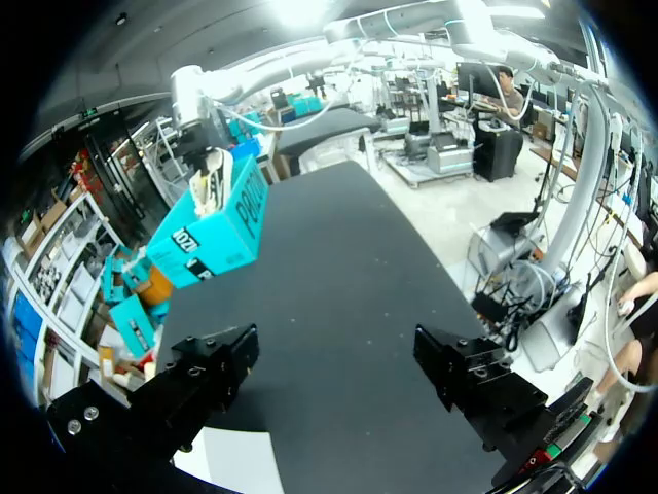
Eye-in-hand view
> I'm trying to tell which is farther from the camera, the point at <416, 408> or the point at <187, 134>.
The point at <187, 134>.
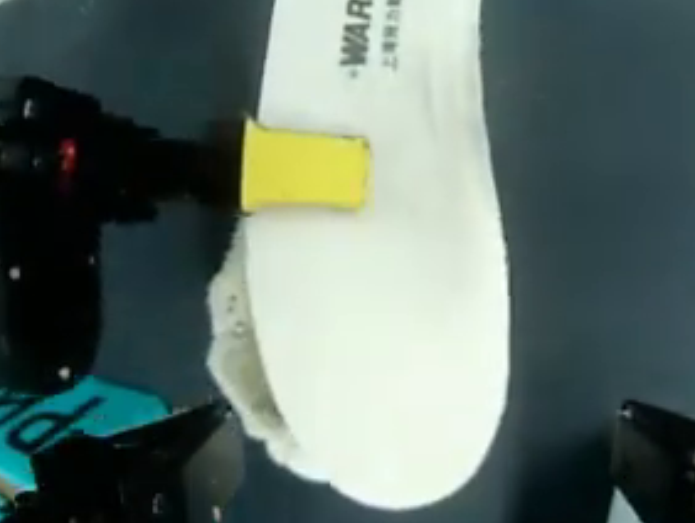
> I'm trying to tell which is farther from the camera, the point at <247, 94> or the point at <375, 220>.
The point at <247, 94>.
